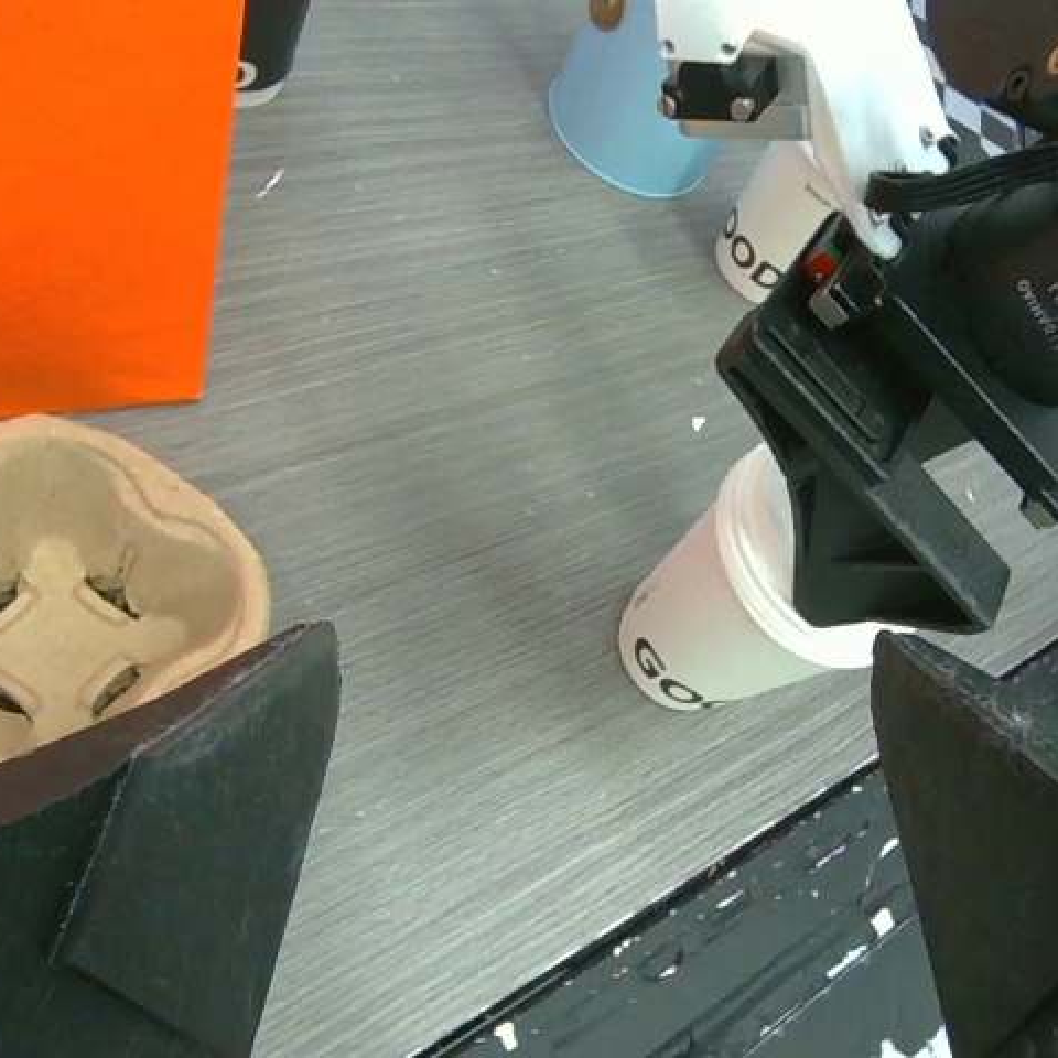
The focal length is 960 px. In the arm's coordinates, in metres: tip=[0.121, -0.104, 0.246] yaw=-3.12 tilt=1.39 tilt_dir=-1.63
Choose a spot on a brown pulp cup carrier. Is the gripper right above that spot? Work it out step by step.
Brown pulp cup carrier: pixel (38, 585)
Going straight down, the gripper lands at: (338, 878)
Error right in the picture ~ -0.112 m
Error up in the picture ~ 0.075 m
Picture right, in the arm's axes = (cos(yaw), sin(yaw)) = (cos(-3.12), sin(-3.12)) = (-1.000, -0.022)
Picture up, in the arm's axes = (-sin(yaw), cos(yaw)) = (0.022, -1.000)
Move = error right * picture right + error up * picture up = -0.112 * (-1.000, -0.022) + 0.075 * (0.022, -1.000) = (0.114, -0.073) m
New position = tip + move = (0.121, -0.104) + (0.114, -0.073) = (0.235, -0.177) m
Length of the move = sqrt(0.114**2 + (-0.073)**2) = 0.135 m
Lined up (within 0.02 m)? 0.135 >= 0.02, so no
